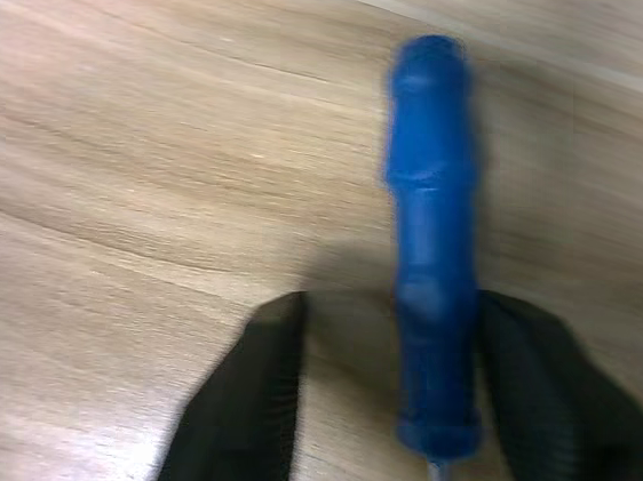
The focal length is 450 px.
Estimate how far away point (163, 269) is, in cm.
10.3
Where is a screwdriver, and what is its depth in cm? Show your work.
Pixel: (434, 272)
Edges: (394, 286), (475, 285)
Apparent size = sqrt((475 - 394)^2 + (286 - 285)^2) = 81 px
Real size ≈ 1.7 cm
Distance = focal length * real size / apparent size = 450 * 1.7 / 81 = 9.4 cm
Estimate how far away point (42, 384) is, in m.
0.102
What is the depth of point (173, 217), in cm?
10.4
